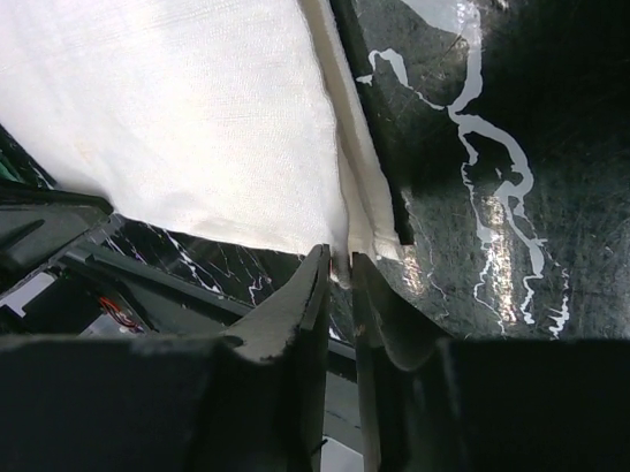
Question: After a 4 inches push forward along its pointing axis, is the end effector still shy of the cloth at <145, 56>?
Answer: nope

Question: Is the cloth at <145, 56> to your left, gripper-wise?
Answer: yep

